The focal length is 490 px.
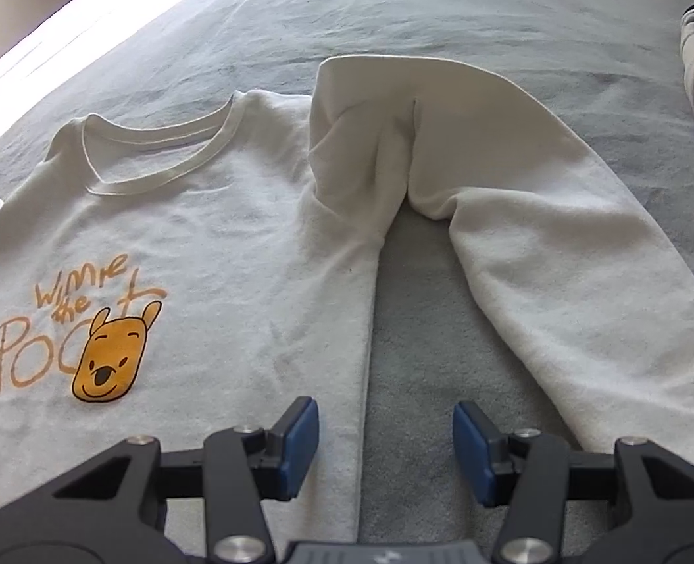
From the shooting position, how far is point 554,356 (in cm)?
16.3

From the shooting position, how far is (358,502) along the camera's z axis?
0.498 ft

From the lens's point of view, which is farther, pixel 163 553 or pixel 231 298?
pixel 231 298

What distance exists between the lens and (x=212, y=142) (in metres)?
0.312

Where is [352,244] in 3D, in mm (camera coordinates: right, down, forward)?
(3, -17, 221)

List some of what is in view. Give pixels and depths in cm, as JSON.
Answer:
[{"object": "white sweatshirt", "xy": [222, 262], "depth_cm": 24.3}]

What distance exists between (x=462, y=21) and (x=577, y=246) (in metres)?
0.287

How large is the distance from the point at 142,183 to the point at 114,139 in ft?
0.257

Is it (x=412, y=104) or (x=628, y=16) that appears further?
(x=628, y=16)

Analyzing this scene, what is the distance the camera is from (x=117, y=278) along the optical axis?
0.260 meters

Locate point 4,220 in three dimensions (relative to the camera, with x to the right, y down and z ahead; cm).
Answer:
(-27.0, -4.9, 31.4)

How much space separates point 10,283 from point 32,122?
360 mm

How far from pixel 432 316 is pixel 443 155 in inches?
3.80

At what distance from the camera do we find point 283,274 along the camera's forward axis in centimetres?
22.5

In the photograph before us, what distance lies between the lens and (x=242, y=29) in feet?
1.650

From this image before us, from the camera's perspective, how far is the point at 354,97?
0.248m

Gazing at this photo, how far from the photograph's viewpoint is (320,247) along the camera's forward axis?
0.227 meters

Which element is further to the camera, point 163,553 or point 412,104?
point 412,104
